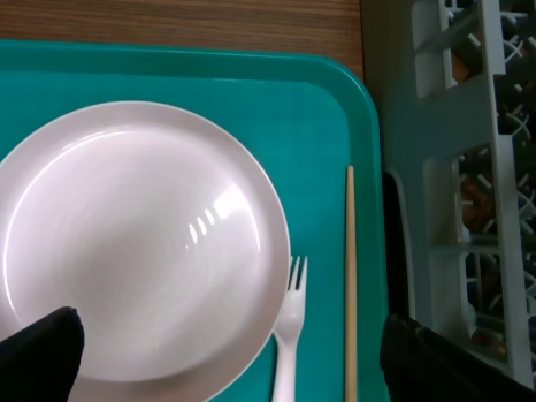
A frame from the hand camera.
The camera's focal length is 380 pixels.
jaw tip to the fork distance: 16 cm
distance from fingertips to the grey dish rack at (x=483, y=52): 18 cm
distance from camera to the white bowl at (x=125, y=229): 23 cm
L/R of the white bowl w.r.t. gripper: left
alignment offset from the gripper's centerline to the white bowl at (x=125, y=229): left: 7 cm, then down: 5 cm
